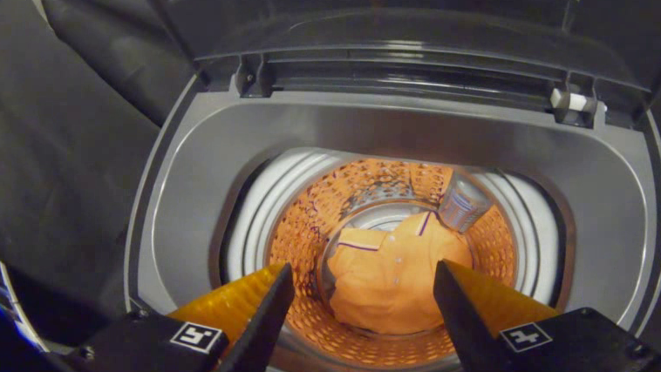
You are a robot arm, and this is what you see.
**Question:** Which is the more distant of point (387, 176) and point (425, 47)?
**Answer:** Point (387, 176)

**Question:** Which is the more distant of point (450, 207) and point (606, 131)?
**Answer:** Point (450, 207)

**Question:** Which is the more distant of point (532, 129) and point (494, 144)?
**Answer:** Point (494, 144)

**Question:** Checking: how far is point (387, 176) from point (606, 131)?
**Answer:** 181 mm

**Question:** What's the straight distance from point (494, 144) over to point (450, 207)?
**Answer:** 76 mm

**Question:** Is point (498, 136) more distant from the camera than 310 mm? (yes/no)
**Answer:** No

**Question:** How far apart are point (425, 47) and point (498, 136) in real space, point to point?
**Answer:** 82 mm

